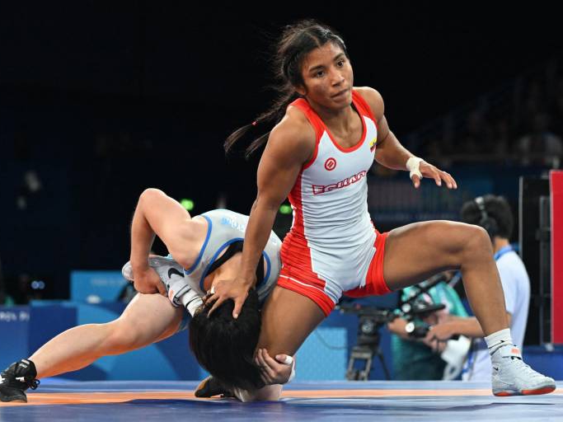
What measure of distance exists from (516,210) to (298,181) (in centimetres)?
773

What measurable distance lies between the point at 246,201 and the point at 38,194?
4217 millimetres

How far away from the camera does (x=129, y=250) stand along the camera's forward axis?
1105 inches

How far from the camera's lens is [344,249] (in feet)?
22.8

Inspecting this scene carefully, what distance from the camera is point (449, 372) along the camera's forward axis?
1198cm

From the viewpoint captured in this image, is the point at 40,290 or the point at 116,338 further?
the point at 40,290

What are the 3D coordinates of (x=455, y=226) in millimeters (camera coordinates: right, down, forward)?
(605, 53, 6810)

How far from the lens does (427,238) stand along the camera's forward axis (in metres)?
6.84

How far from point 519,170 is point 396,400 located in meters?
13.6

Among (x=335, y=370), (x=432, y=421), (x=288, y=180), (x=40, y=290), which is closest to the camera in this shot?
(x=432, y=421)

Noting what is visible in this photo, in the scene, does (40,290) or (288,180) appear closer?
(288,180)

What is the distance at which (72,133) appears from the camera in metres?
27.6

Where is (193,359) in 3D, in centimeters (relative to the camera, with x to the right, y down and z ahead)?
(-59, 100, 1310)

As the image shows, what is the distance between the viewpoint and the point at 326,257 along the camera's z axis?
6.93 meters

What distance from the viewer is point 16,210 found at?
26446 mm

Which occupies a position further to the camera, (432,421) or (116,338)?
(116,338)

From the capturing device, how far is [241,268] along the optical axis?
675cm

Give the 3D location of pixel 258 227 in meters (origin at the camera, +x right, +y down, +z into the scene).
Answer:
(-0.08, 0.05, 6.61)

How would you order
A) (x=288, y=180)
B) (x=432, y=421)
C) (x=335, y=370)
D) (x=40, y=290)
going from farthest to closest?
(x=40, y=290) > (x=335, y=370) > (x=288, y=180) > (x=432, y=421)

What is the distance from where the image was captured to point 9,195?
1034 inches

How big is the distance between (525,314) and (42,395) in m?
3.68

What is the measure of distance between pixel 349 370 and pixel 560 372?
53.6 inches

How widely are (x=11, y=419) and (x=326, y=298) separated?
1.84 m
